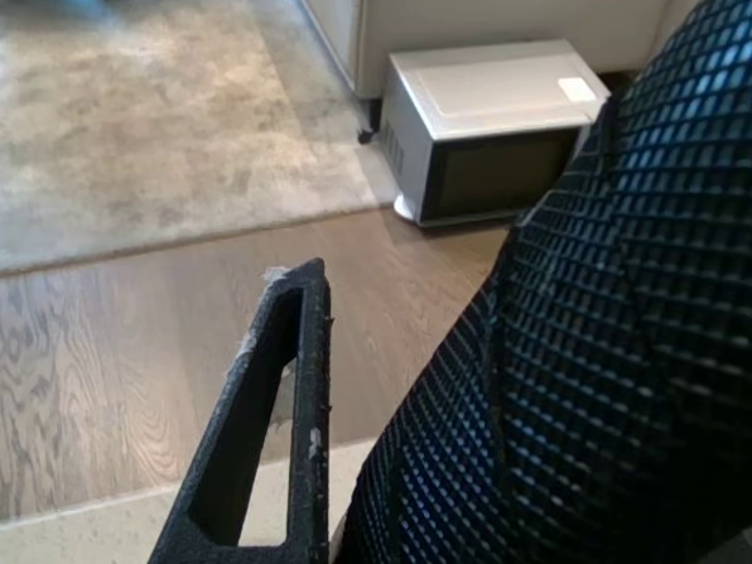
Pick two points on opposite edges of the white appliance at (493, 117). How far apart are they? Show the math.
Real size ≈ 41.2 cm
Opposite edges: (488, 45), (502, 215)
Size in pixels = √((502 − 488)² + (215 − 45)²) = 171 px
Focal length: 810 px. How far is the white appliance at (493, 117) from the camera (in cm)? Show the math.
Distance from the camera = focal length × real size ÷ size in pixels = 810 × 41.2 ÷ 171 = 195.2 cm
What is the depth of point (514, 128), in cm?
177.1
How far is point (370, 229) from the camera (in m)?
1.99
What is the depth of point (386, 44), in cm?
193.5
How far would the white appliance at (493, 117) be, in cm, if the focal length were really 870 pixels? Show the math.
Distance from the camera = focal length × real size ÷ size in pixels = 870 × 41.2 ÷ 171 = 209.6 cm
